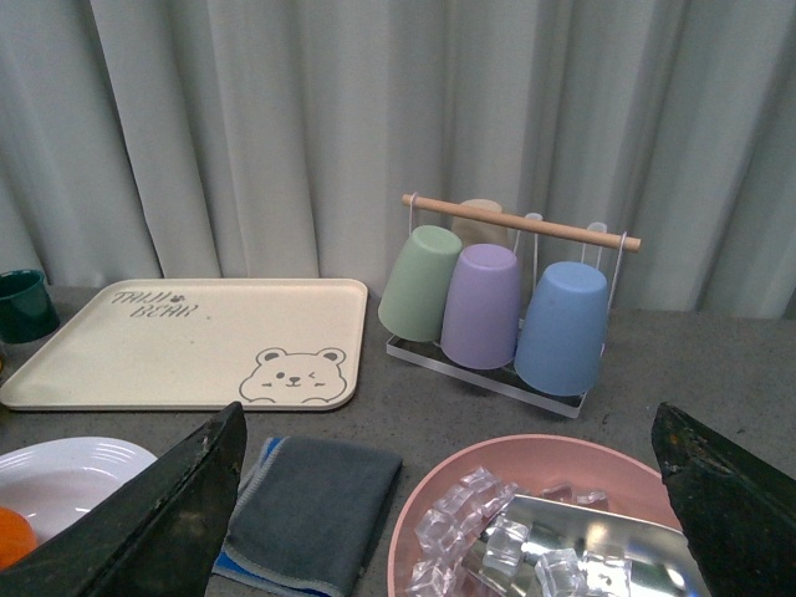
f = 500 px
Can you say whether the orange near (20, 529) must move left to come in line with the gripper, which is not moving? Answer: No.
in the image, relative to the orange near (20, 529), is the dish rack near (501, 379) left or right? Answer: Right.
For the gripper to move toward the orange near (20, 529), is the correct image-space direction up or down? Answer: Down.
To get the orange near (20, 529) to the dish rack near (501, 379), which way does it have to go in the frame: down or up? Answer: Up.
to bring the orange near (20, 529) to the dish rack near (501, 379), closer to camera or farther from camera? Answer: Farther.
